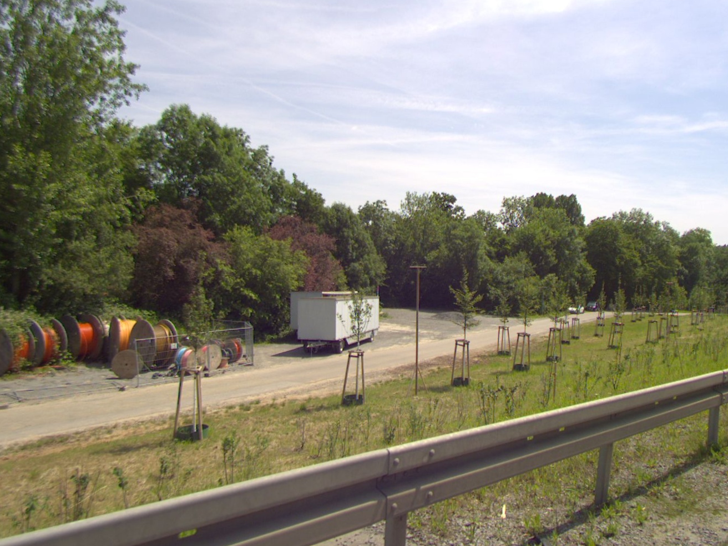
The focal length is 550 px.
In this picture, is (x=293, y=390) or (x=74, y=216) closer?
(x=293, y=390)

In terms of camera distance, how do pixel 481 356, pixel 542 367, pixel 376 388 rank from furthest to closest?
1. pixel 481 356
2. pixel 542 367
3. pixel 376 388

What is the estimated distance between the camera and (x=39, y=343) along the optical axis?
2556cm

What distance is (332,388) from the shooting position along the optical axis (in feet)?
76.8

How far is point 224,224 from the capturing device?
4517 centimetres

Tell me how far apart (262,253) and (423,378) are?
1919 cm

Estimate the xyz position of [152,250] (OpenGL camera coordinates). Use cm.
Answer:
(-1351, 138, -3582)

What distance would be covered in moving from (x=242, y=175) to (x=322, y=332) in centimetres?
1903

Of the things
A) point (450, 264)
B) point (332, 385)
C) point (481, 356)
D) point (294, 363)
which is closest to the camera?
point (332, 385)

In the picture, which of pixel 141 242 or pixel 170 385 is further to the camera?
pixel 141 242

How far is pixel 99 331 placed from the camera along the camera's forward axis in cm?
2836

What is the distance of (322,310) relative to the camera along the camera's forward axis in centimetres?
3275

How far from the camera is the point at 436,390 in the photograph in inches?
833

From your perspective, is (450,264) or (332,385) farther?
(450,264)

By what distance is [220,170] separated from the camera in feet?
158

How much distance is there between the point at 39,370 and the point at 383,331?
1126 inches

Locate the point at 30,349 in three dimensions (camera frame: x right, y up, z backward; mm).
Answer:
(-14947, -3329, -25157)

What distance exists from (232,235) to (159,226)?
232 inches

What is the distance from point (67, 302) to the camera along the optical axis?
2994cm

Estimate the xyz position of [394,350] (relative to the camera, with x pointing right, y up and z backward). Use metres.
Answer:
(1.97, -4.82, -35.16)

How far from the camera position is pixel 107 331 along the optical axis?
2895cm

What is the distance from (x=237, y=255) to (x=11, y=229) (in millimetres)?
14279

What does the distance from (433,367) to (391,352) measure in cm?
519
